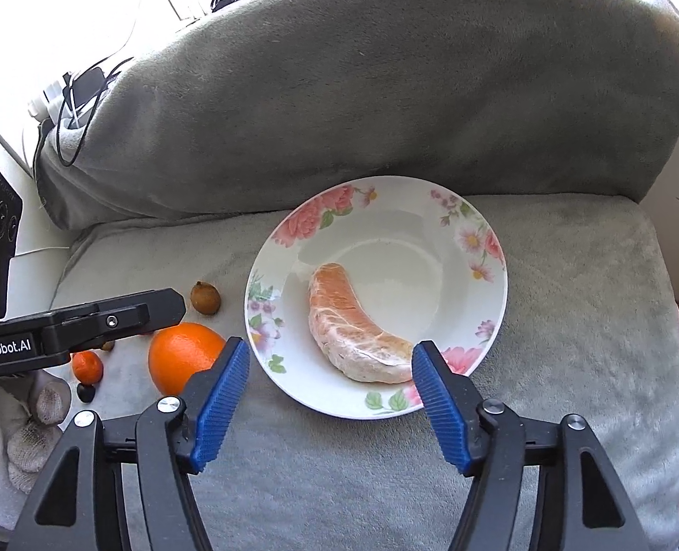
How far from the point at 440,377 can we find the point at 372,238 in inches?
6.43

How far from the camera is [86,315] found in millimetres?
99

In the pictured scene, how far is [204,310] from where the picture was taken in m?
0.250

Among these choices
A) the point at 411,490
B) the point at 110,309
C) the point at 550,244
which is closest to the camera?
the point at 110,309

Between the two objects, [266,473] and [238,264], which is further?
[238,264]

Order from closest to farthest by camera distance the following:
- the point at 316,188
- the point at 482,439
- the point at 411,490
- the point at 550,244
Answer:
the point at 482,439 → the point at 411,490 → the point at 550,244 → the point at 316,188

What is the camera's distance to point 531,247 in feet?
0.671

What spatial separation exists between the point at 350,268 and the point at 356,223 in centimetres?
3.8

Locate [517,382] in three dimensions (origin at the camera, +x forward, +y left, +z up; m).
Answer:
(0.165, -0.114, -0.069)

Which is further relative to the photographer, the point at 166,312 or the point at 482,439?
the point at 166,312

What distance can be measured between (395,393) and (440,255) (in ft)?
0.343

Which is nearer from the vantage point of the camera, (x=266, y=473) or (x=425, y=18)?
(x=425, y=18)

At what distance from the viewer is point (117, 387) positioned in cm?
24.9

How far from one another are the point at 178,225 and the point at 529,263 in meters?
0.382

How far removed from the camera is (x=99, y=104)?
18.9 centimetres

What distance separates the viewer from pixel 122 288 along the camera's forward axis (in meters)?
0.324

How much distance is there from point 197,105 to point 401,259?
0.645 feet

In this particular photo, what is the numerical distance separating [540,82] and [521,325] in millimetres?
163

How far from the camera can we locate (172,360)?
0.177m

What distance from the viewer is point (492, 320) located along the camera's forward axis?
162mm

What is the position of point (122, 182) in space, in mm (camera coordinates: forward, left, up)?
(286, 256, 108)

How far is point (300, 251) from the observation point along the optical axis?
0.244 m

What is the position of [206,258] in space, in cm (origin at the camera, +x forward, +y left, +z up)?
(29.8, 13.7, 1.7)
